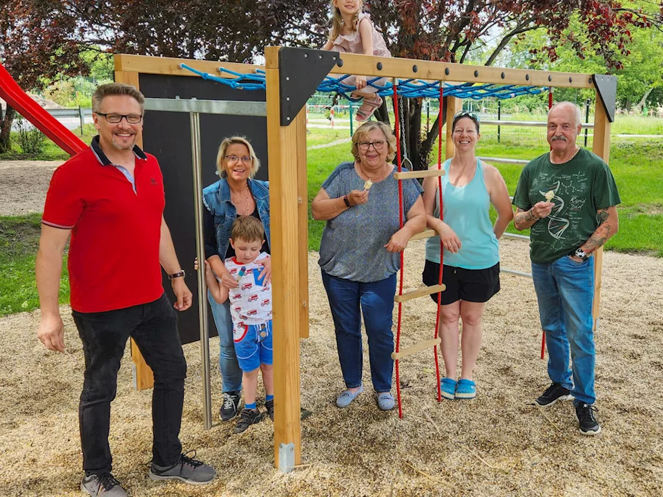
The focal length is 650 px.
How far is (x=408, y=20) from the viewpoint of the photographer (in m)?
7.26

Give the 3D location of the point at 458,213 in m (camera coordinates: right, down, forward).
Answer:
(0.69, -0.19, 3.55)

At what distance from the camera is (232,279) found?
3180 millimetres

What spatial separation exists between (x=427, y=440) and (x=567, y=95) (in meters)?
42.2

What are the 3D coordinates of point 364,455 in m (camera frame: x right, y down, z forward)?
(0.17, 1.02, 3.21)

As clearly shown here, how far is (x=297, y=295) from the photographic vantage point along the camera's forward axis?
9.70 feet

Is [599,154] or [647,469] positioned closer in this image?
[647,469]

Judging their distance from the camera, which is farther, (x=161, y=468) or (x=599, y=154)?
(x=599, y=154)

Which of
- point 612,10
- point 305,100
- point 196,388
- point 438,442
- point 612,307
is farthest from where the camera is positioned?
point 612,10

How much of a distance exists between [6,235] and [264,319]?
5.79m

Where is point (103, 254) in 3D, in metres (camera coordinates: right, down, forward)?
(-0.88, 0.02, 2.51)

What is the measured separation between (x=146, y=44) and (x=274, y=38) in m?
1.68

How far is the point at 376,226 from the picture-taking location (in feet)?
11.0

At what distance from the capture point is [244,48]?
29.4 feet

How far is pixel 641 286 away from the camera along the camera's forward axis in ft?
20.4

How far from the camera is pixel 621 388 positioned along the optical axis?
3990 mm

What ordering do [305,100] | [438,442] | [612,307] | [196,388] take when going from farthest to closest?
[612,307]
[196,388]
[438,442]
[305,100]

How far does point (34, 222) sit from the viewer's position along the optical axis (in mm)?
8296

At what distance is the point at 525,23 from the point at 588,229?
638cm

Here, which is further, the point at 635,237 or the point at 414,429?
the point at 635,237

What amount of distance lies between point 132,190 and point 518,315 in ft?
12.6

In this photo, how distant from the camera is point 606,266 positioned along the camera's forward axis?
6.91 metres

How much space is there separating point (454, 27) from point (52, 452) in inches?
263
